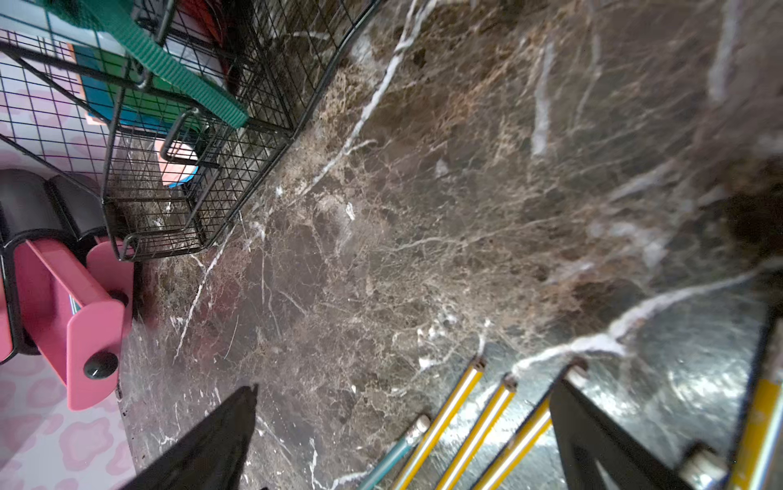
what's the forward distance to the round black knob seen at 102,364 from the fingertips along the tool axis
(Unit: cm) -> 18.0
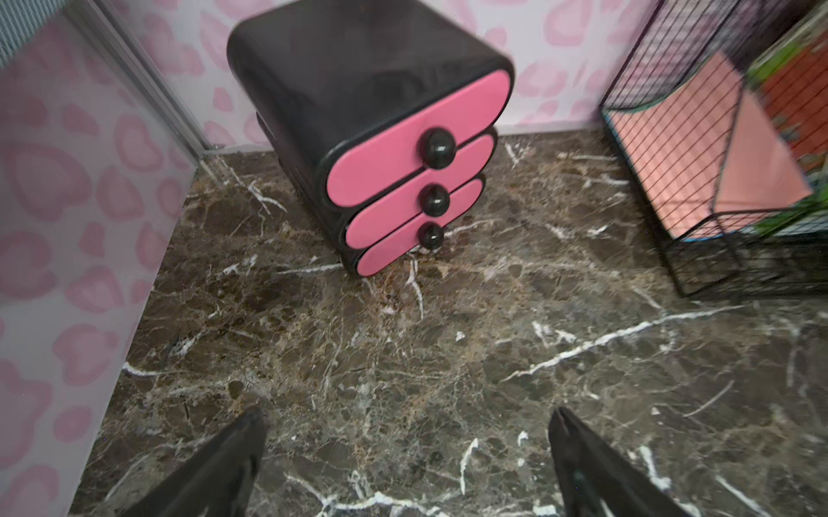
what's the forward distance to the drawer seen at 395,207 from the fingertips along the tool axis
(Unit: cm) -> 19.6
